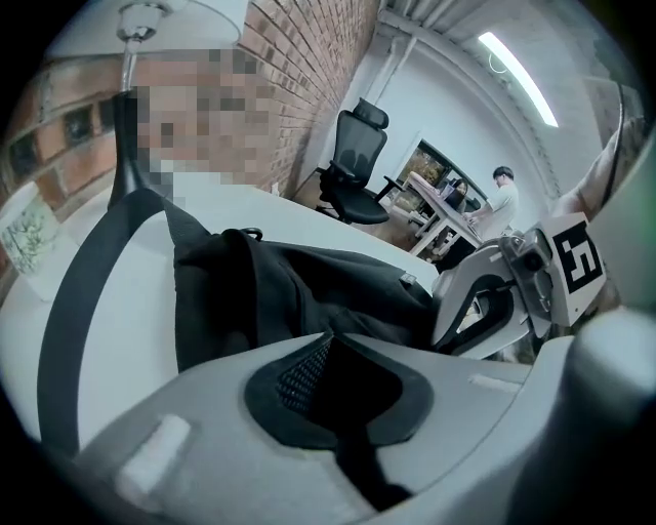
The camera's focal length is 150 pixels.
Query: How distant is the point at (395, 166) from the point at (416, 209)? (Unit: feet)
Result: About 3.1 feet apart.
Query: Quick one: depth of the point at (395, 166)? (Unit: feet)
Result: 8.4 feet from the camera.
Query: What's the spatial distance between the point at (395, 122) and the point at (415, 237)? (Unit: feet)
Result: About 6.7 feet.
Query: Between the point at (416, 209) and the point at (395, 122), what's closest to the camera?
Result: The point at (395, 122), by the look of it.
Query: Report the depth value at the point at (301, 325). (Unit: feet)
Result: 0.3 feet, roughly.
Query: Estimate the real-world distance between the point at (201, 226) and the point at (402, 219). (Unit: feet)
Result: approx 9.4 feet
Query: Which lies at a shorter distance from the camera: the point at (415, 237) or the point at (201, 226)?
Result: It looks like the point at (201, 226) is nearer.
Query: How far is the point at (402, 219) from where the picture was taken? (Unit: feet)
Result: It's about 8.3 feet away.
